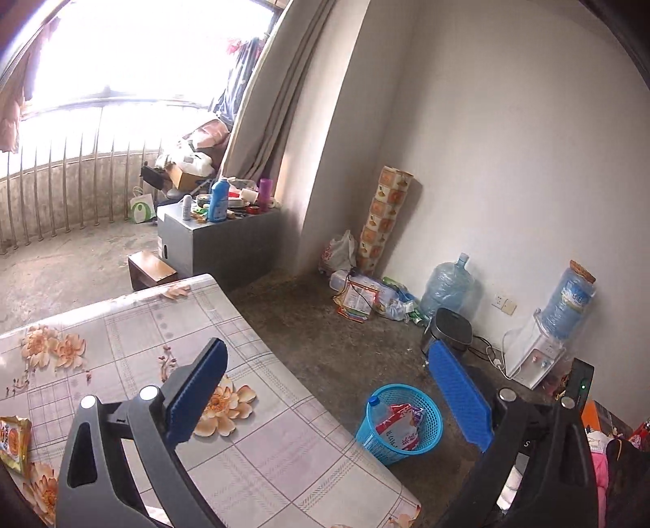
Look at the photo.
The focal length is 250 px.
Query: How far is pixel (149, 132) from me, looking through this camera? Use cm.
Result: It's roughly 141.9 centimeters from the lens.
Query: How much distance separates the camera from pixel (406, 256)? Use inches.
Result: Somewhere near 65.4 inches.
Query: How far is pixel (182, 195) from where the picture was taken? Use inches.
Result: Depth: 51.2 inches.
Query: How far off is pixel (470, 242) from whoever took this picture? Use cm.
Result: Depth: 136.8 centimeters.
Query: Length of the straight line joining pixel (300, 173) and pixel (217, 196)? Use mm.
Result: My estimate is 535 millimeters.
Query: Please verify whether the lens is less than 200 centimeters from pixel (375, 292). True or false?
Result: True
